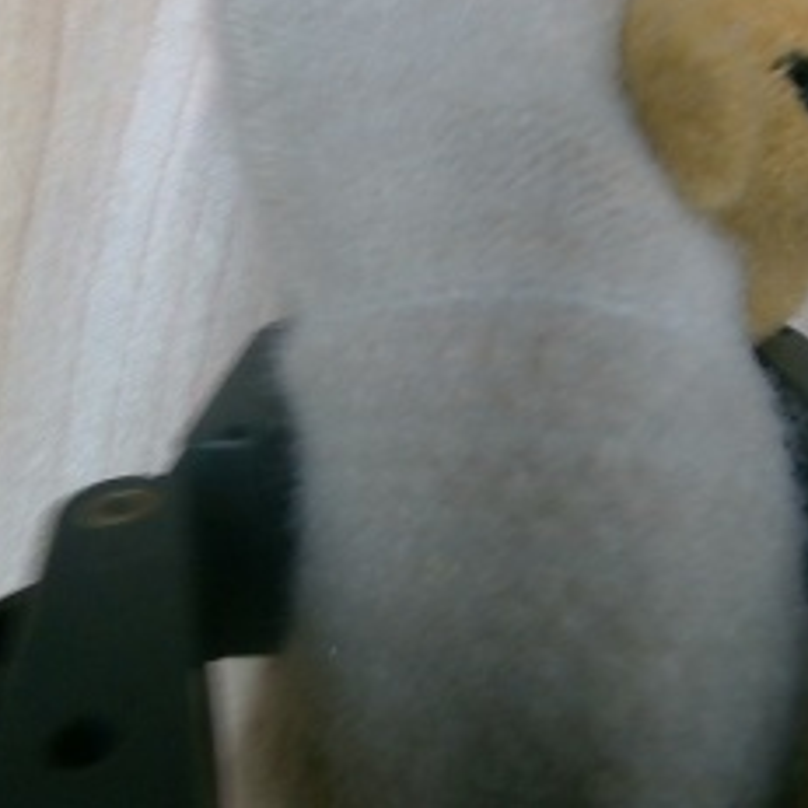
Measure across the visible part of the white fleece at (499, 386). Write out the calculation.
Real span ≈ 4.9 cm
Endpoints: (293, 391), (762, 381)
Span in pixels = sqrt((762 - 293)^2 + (391 - 381)^2) = 469 px
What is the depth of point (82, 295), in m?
0.11
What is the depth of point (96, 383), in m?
0.11
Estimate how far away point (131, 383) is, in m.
0.11
